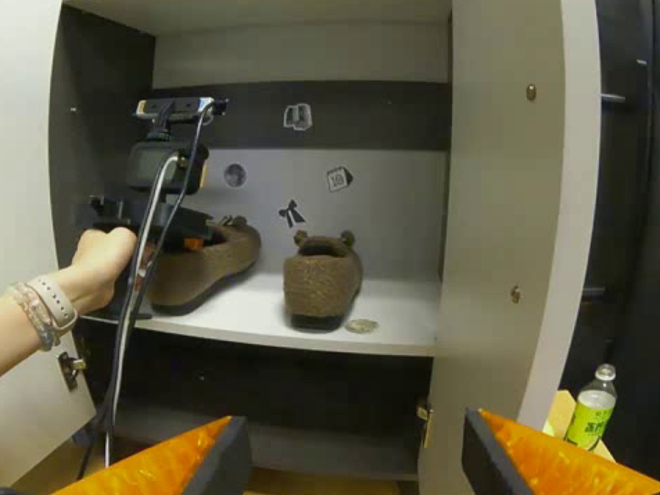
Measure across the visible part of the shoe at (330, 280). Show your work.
Physical span ≈ 8.5 cm
Edges: (283, 279), (360, 281)
Span in pixels = √((360 - 283)² + (281 - 279)²) = 77 px
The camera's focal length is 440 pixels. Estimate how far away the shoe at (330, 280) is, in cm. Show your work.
Depth = focal length × physical span / span in pixels = 440 × 8.5 / 77 = 48.6 cm
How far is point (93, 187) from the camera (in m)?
0.55
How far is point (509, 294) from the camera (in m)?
0.19
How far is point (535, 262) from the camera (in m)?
0.16
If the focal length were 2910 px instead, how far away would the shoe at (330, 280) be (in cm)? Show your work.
Depth = focal length × physical span / span in pixels = 2910 × 8.5 / 77 = 321.2 cm
